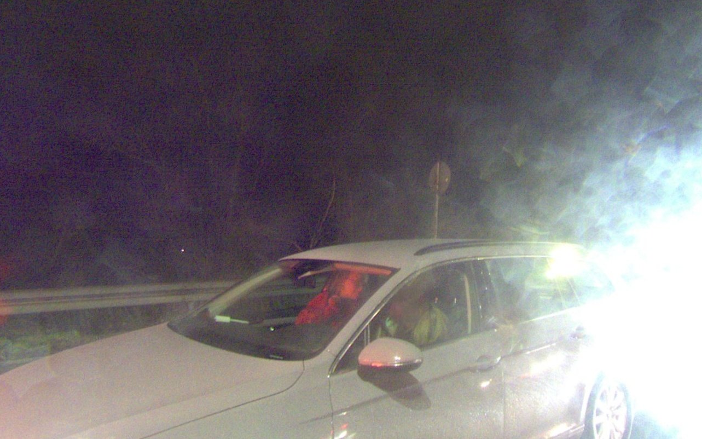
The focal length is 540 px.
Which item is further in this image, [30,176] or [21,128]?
[21,128]

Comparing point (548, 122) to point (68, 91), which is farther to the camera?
point (548, 122)

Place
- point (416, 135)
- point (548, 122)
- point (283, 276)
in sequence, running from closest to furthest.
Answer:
1. point (283, 276)
2. point (416, 135)
3. point (548, 122)

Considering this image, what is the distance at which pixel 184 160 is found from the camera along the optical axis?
18050 mm

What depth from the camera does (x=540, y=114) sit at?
26.0 meters

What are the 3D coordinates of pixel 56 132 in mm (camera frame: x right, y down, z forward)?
(-8033, -2284, 14951)

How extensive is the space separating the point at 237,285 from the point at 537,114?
25.2 metres

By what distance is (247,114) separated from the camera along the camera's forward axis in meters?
16.8

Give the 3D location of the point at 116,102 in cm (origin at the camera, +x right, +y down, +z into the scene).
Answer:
(-588, -282, 1372)

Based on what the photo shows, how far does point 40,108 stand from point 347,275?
46.3 feet

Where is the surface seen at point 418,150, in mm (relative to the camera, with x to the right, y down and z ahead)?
(2941, -2876, 23604)

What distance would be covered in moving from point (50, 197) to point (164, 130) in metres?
4.05

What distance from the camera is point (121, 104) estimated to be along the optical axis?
14.6 metres

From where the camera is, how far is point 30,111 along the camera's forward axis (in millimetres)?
14205

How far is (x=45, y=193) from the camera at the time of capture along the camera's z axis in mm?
13729

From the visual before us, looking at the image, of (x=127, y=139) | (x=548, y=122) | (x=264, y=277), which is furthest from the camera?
(x=548, y=122)

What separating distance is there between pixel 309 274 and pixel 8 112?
13.9 meters

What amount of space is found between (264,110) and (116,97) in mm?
4596

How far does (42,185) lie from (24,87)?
2349 millimetres

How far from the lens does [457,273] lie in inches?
120

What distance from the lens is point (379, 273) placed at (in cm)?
299

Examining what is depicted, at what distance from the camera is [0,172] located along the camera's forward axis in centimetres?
1471

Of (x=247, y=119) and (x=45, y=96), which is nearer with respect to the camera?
(x=45, y=96)
